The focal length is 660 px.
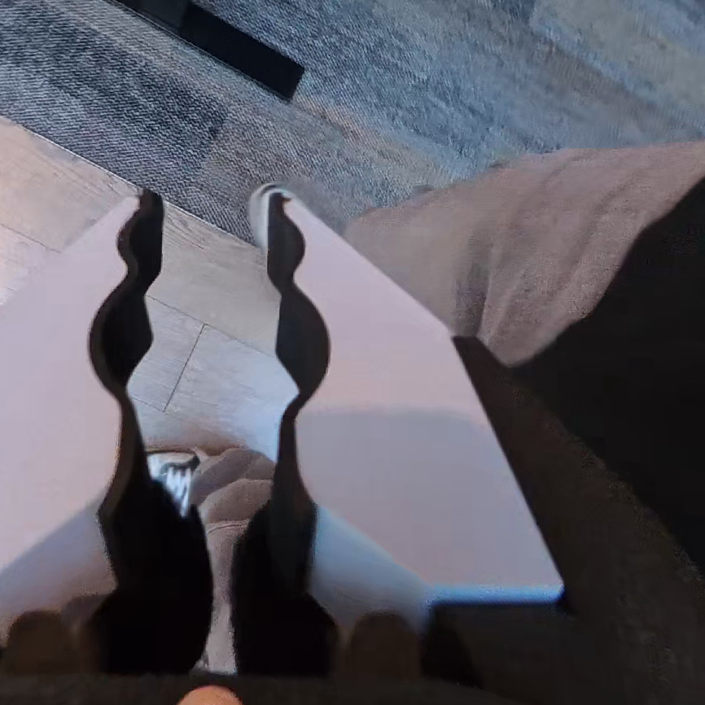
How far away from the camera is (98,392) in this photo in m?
0.081

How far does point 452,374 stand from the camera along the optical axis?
0.095 metres

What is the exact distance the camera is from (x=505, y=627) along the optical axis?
6.8 centimetres

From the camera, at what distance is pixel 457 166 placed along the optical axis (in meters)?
1.362

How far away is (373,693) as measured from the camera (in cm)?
5.7
